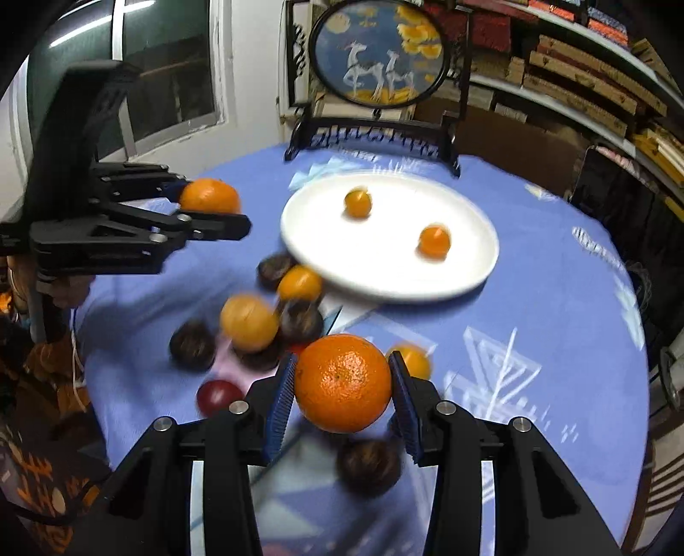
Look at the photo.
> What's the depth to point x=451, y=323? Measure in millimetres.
Approximately 227 mm.
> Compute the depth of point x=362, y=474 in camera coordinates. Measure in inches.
4.9 in.
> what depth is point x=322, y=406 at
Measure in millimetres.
It's roughly 94 mm from the lens.
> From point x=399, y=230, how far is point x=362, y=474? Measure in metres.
Around 0.270 m.
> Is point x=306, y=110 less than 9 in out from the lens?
No
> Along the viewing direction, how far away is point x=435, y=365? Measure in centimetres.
I'd say 19.8 cm.
